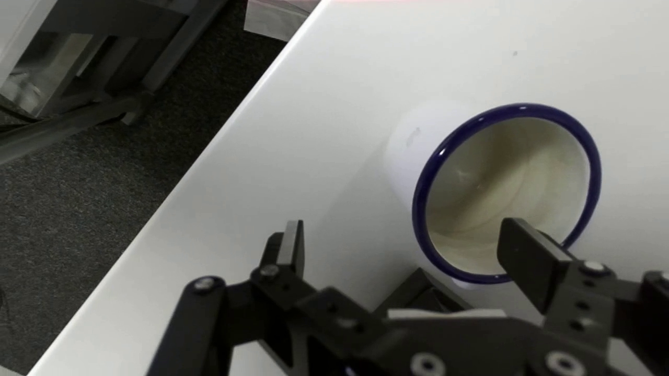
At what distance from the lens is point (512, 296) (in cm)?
29.4

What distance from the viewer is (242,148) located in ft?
0.752

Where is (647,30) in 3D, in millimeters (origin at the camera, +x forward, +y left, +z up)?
(229, -203, 100)

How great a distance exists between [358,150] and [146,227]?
15.4cm

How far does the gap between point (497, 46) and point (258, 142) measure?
161 mm

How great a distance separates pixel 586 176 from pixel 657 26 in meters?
0.141

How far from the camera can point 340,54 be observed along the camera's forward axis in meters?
0.215

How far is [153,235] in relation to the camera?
9.63 inches

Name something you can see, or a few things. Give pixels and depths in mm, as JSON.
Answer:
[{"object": "cup", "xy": [486, 178], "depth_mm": 245}]

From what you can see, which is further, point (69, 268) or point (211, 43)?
point (69, 268)

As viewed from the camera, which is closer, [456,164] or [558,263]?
[558,263]

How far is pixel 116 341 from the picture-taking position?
27.2 centimetres

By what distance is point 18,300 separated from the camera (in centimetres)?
127.5

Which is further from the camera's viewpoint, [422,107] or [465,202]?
[465,202]

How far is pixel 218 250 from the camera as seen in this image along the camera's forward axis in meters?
0.253

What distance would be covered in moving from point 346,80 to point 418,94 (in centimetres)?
4.8

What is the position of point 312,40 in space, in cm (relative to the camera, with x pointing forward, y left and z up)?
(21.1, 1.0, 8.7)

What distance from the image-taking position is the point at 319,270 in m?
0.266
